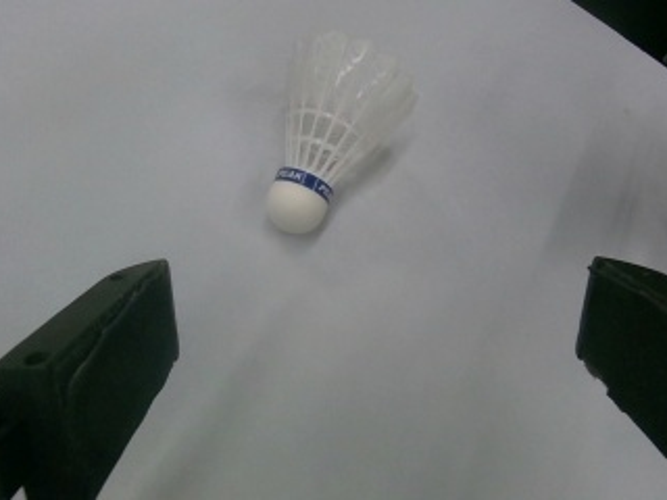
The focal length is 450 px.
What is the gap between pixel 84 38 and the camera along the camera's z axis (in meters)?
0.218

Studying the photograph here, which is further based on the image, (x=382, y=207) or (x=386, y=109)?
(x=382, y=207)

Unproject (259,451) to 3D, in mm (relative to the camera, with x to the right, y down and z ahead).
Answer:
(-27, 73, 163)

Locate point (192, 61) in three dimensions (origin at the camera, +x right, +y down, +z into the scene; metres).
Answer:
(-0.072, -0.097, 0.231)

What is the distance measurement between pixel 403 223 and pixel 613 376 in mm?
154

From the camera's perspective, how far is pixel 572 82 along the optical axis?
12.24 inches

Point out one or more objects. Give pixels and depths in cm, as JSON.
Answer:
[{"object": "loose shuttlecock", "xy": [332, 130], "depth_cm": 18.8}]

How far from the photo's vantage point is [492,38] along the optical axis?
0.310 metres

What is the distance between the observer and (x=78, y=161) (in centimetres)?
19.1

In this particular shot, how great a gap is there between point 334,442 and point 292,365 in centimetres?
3.3

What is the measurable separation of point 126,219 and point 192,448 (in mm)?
94

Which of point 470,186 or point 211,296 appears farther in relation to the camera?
point 470,186

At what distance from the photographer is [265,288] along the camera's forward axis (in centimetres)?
19.0

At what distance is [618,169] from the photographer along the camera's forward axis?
28.3cm

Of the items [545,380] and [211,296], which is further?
[545,380]

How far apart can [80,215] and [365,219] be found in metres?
0.123

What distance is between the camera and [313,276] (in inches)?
7.80

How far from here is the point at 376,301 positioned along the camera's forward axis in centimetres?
20.1
